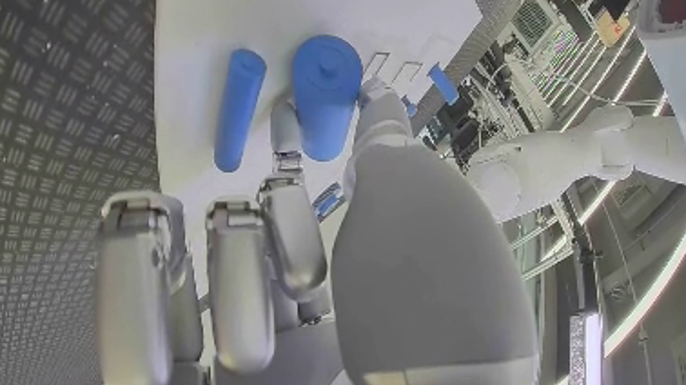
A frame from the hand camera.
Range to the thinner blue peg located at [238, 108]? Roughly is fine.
Roughly 0.09 meters.
